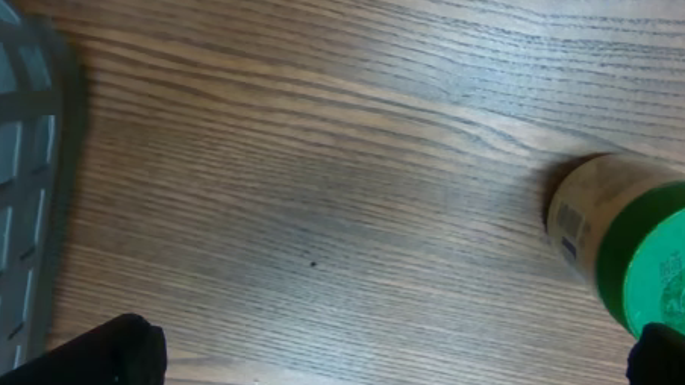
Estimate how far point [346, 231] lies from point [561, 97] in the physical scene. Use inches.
5.0 in
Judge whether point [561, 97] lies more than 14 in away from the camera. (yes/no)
no
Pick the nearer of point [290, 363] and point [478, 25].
point [478, 25]
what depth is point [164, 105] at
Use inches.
9.8 in
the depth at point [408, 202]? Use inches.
9.9 in
